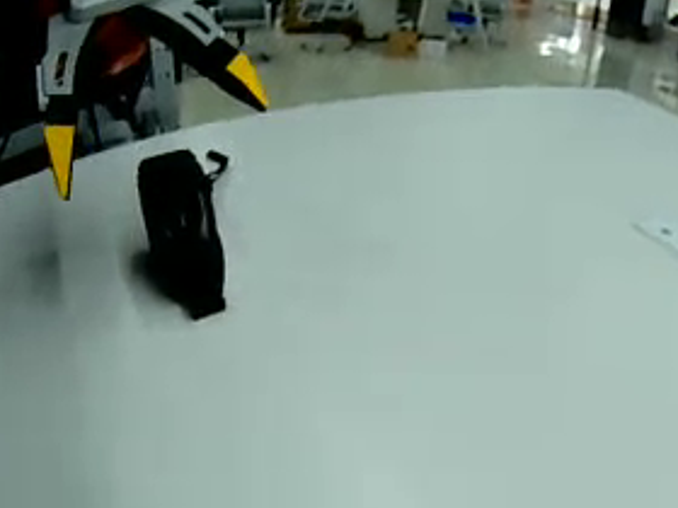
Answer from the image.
the spot at pixel (1, 226) → the spot at pixel (340, 25) length (metres): 4.587
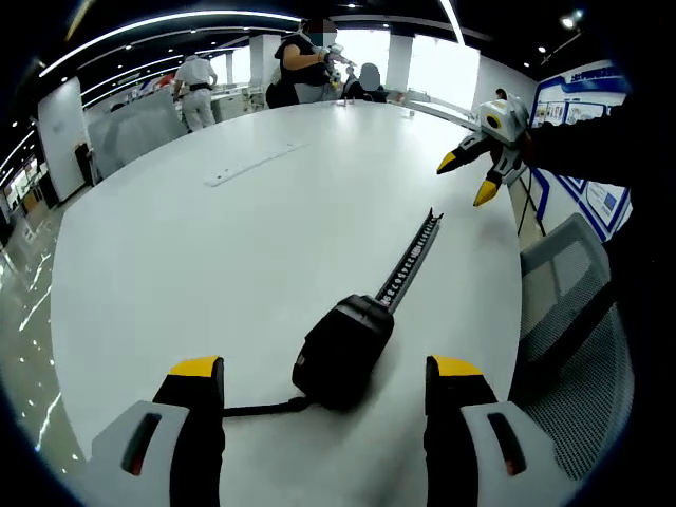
the spot at pixel (382, 207) → the spot at pixel (279, 306) length (metres): 0.248
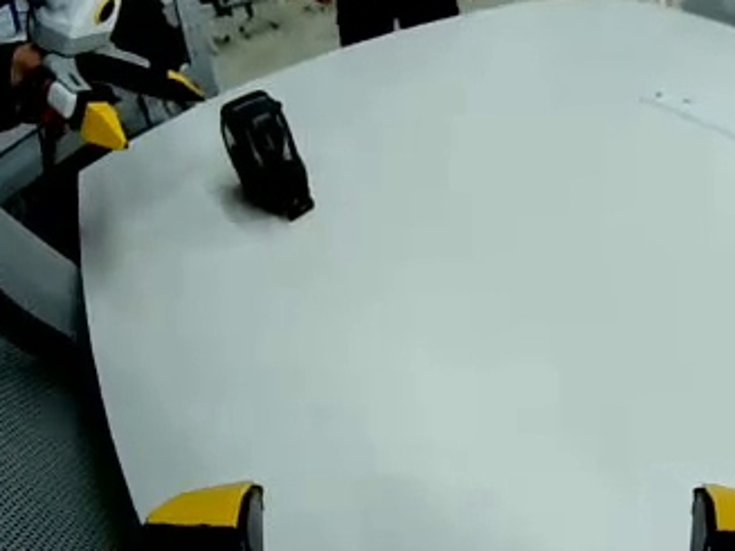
the spot at pixel (327, 230) → the spot at pixel (718, 178) length (metres): 0.313
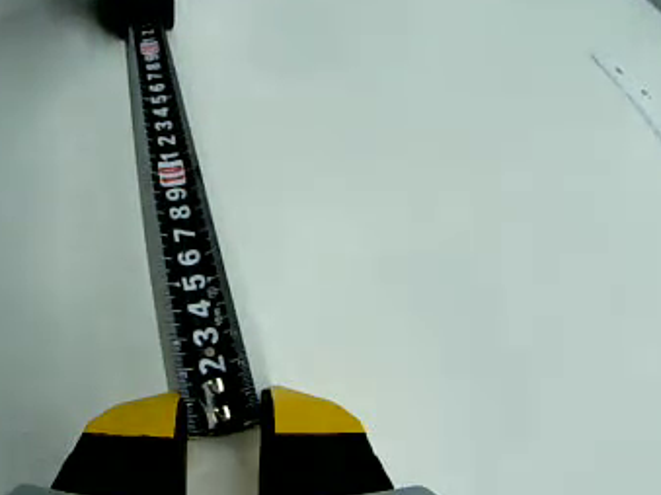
the spot at pixel (519, 244) → the spot at pixel (94, 386) length (metres): 0.186
